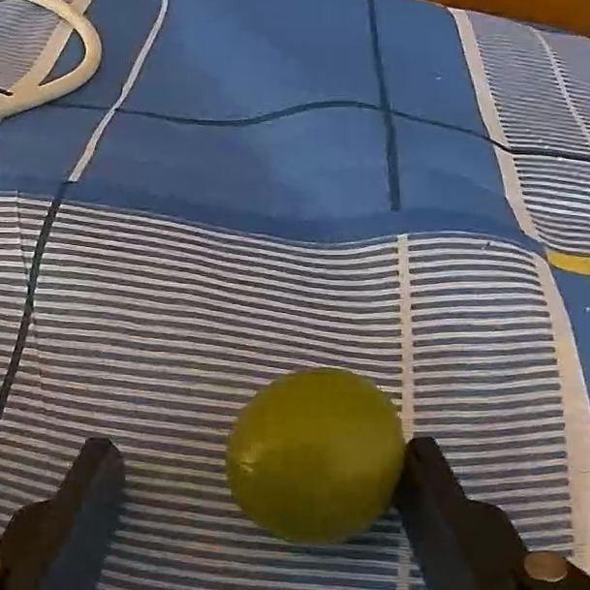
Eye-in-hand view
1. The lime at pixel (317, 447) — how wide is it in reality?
3 cm
